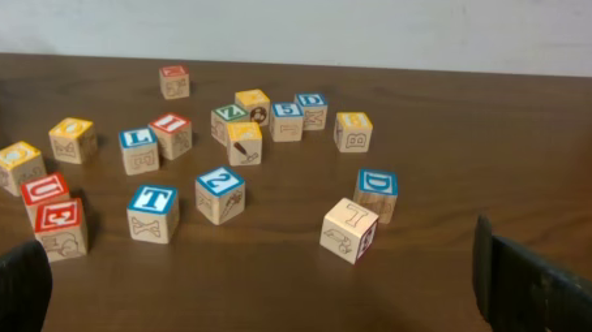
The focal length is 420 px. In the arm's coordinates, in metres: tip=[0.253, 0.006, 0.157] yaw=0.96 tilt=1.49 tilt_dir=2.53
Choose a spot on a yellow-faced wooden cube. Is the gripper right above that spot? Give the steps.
Yellow-faced wooden cube: pixel (17, 160)
Where the gripper would land: below the picture
Gap right in the picture ≈ -0.197 m
Gap up in the picture ≈ 0.222 m
Picture right, in the arm's axes = (cos(yaw), sin(yaw)) = (cos(0.96), sin(0.96)) = (0.574, 0.819)
Picture up, in the arm's axes = (-sin(yaw), cos(yaw)) = (-0.819, 0.574)
Move = gap right × picture right + gap up × picture up = -0.197 × (0.574, 0.819) + 0.222 × (-0.819, 0.574) = (-0.295, -0.034) m
Target = tip + move = (0.253, 0.006) + (-0.295, -0.034) = (-0.042, -0.028) m
Length of the move = √((-0.295)² + (-0.034)²) = 0.297 m
Lined up (within 0.02 m)? 0.297 ≥ 0.02, so no
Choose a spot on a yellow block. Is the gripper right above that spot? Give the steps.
Yellow block: pixel (243, 132)
Where the gripper would land: below the picture
Gap right in the picture ≈ -0.013 m
Gap up in the picture ≈ 0.282 m
Picture right, in the arm's axes = (cos(yaw), sin(yaw)) = (cos(0.96), sin(0.96)) = (0.574, 0.819)
Picture up, in the arm's axes = (-sin(yaw), cos(yaw)) = (-0.819, 0.574)
Move = gap right × picture right + gap up × picture up = -0.013 × (0.574, 0.819) + 0.282 × (-0.819, 0.574) = (-0.238, 0.151) m
Target = tip + move = (0.253, 0.006) + (-0.238, 0.151) = (0.015, 0.157) m
Length of the move = √((-0.238)² + 0.151²) = 0.282 m
Lined up (within 0.02 m)? 0.282 ≥ 0.02, so no
